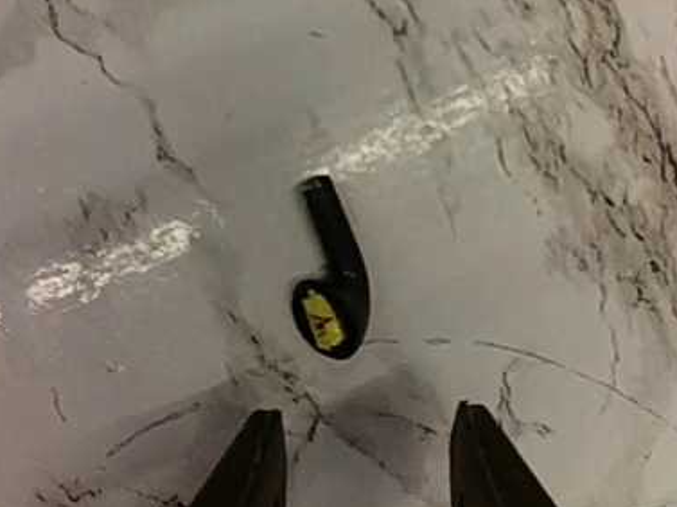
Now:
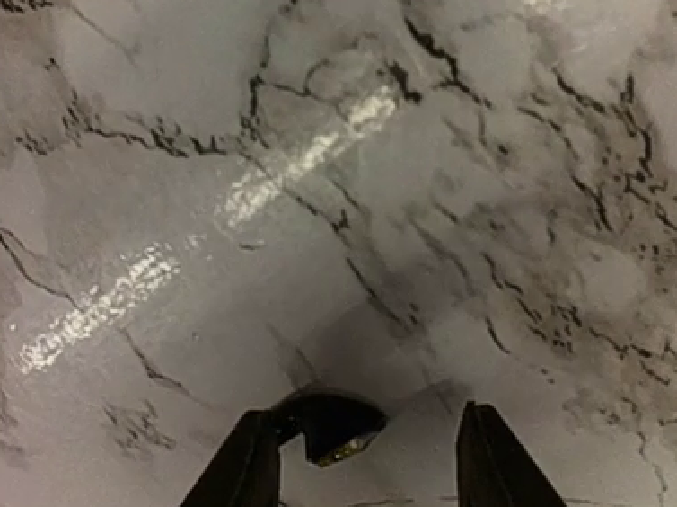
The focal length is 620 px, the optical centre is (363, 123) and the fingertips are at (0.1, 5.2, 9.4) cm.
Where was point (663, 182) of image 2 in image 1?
[626, 62]
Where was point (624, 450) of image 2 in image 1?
[588, 303]
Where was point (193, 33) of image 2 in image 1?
out of view
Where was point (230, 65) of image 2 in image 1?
out of view
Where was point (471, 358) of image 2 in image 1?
[480, 174]
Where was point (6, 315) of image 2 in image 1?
[5, 74]
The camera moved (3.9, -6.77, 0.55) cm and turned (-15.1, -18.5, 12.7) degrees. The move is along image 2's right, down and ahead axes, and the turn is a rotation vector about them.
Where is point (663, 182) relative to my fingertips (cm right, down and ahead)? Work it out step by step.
Match in image 1: (626, 62)
Lens distortion: noticeable, but triangulation still works here
Without the rotation = (626, 62) rotated by (15.1, 18.5, -12.7) degrees = (901, -253)
Parallax in y = -253 - 182 = -435 px
Pixels from centre = -253 - 123 = -376 px
Depth = (focal length · move down - pixels from centre · move ahead) / parallax = (620 · (-6.77) - (-376) · 0.55) / (-435) = (-4197.4 - (-206.8)) / (-435) = -3990.6 / (-435) = 9.2 cm
Right of the camera ≈ 4.8 cm
Down from the camera ≈ 1.0 cm
Offset = (right, down, depth) - fingertips = (4.8, 1.0, 9.2) - (0.1, 5.2, 9.4) = (4.7, -4.2, -0.2) cm
Between the fingers? no
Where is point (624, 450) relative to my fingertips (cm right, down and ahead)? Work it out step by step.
Match in image 1: (588, 303)
Lens distortion: too large to triangulate
Depth by eye ≈ 9.7 cm
Right of the camera ≈ 4.8 cm
Down from the camera ≈ 6.0 cm
Offset = (right, down, depth) - fingertips = (4.8, 6.0, 9.7) - (0.1, 5.2, 9.4) = (4.7, 0.8, 0.3) cm
Between the fingers? maybe
